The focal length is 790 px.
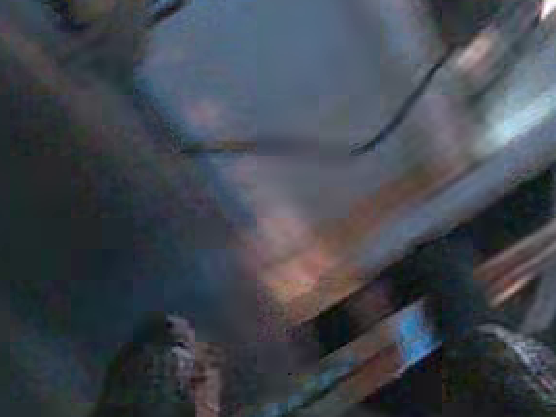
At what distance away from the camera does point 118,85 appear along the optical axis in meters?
0.550

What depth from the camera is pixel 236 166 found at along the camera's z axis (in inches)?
28.47

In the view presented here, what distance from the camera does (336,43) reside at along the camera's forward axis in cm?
67.0

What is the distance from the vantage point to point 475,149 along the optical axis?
75.2cm

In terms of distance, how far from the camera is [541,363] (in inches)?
3.44

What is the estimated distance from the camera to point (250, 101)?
683mm

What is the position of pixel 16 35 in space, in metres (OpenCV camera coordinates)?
(-0.156, -0.102, 0.481)

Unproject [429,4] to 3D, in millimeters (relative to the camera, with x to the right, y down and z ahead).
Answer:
(122, -163, 664)

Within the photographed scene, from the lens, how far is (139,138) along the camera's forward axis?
21.68 inches

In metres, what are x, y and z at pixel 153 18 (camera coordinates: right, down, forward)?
(-0.088, -0.132, 0.570)

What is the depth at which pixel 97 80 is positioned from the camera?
52.9 centimetres

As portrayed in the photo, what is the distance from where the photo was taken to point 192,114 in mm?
669
